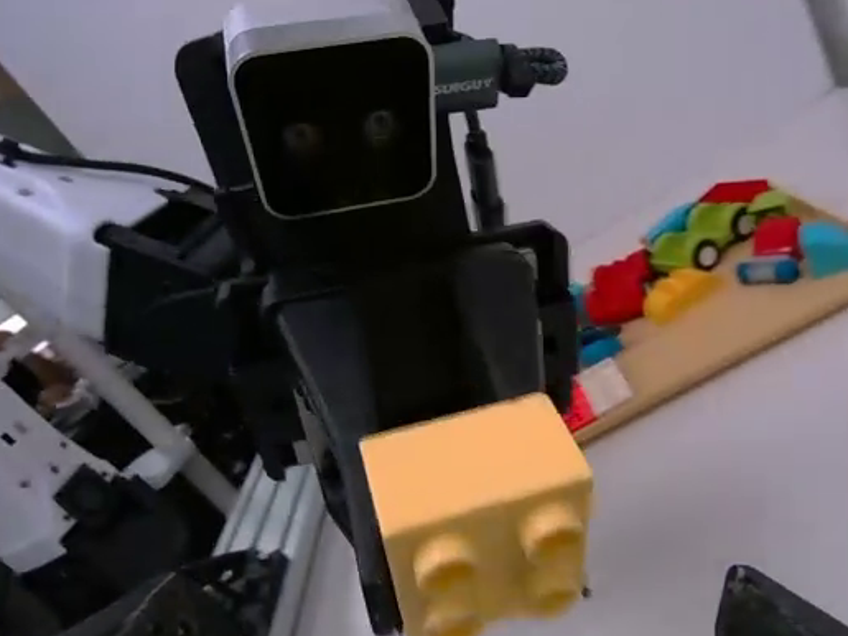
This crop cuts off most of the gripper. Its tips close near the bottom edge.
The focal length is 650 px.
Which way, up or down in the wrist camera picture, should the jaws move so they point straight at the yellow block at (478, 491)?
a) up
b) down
a
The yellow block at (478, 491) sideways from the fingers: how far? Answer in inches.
Right: 0.1 inches
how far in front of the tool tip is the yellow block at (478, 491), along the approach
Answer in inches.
0.2 inches
